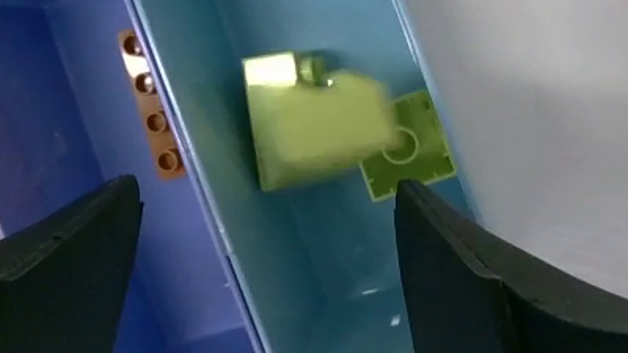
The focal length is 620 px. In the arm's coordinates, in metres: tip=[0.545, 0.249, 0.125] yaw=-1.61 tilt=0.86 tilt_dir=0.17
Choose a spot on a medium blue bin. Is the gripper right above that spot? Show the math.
Medium blue bin: pixel (21, 22)
Where the gripper would land: (317, 162)
Error right in the picture ≈ -0.123 m
Error up in the picture ≈ 0.052 m
Picture right, in the arm's axes = (cos(yaw), sin(yaw)) = (cos(-1.61), sin(-1.61)) = (-0.039, -0.999)
Picture up, in the arm's axes = (-sin(yaw), cos(yaw)) = (0.999, -0.039)
Move = error right × picture right + error up × picture up = -0.123 × (-0.039, -0.999) + 0.052 × (0.999, -0.039) = (0.057, 0.121) m
Goal = tip + move = (0.545, 0.249) + (0.057, 0.121) = (0.602, 0.370) m
Distance to move = √(0.057² + 0.121²) = 0.134 m
Lined up (within 0.02 m)? 0.134 ≥ 0.02, so no
